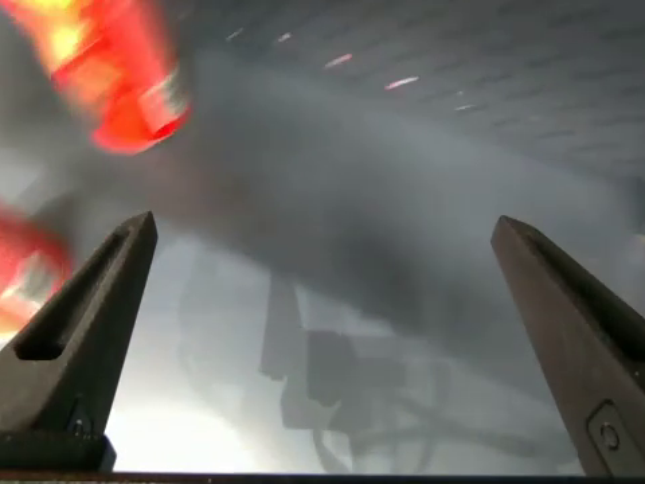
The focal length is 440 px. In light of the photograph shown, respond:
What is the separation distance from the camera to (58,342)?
3.16 inches

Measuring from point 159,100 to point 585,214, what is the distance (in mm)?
290

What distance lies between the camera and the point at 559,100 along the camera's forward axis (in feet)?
0.828

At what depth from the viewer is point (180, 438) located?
0.229m

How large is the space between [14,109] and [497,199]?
375 mm

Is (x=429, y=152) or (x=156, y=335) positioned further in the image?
(x=429, y=152)

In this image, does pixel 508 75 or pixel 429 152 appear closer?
pixel 508 75

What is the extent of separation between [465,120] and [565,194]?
87 mm

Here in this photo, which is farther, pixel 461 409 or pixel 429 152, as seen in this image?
pixel 429 152

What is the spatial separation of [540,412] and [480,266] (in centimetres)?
8.8

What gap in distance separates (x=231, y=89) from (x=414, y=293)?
0.697 feet

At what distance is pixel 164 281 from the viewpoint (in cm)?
27.0

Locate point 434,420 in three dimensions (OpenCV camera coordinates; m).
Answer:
(0.060, 0.096, 0.239)

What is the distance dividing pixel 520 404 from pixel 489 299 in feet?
0.199

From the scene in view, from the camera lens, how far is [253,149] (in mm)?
318

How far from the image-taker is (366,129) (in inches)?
12.91

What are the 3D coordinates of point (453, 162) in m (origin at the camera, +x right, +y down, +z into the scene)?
(0.093, -0.057, 0.318)

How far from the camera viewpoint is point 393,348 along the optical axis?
25.5 centimetres

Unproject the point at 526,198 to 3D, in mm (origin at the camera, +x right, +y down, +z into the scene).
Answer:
(139, -30, 306)

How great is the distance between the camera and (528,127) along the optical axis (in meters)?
0.275

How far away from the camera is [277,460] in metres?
0.227
